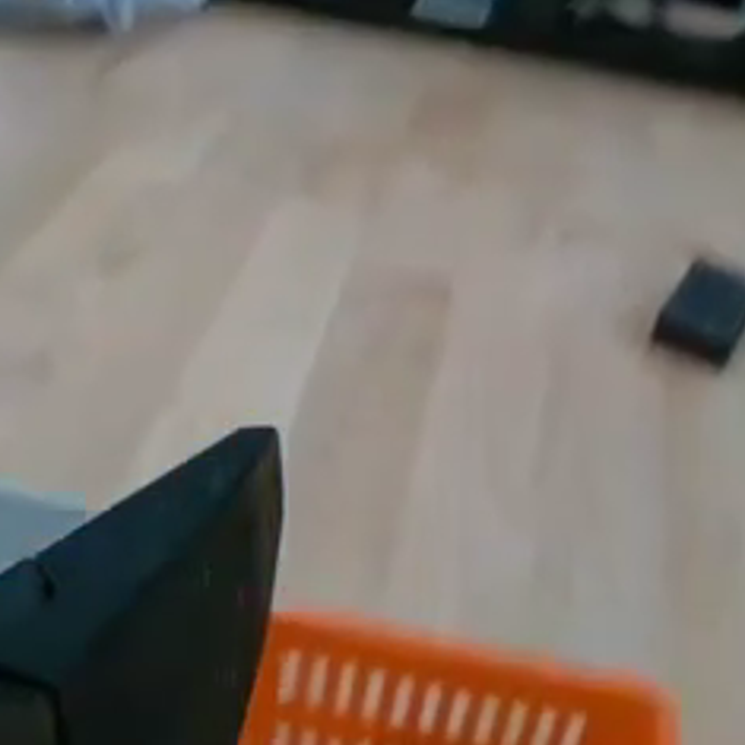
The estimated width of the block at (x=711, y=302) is 34 millimeters.
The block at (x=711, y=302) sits 458 millimeters from the camera.
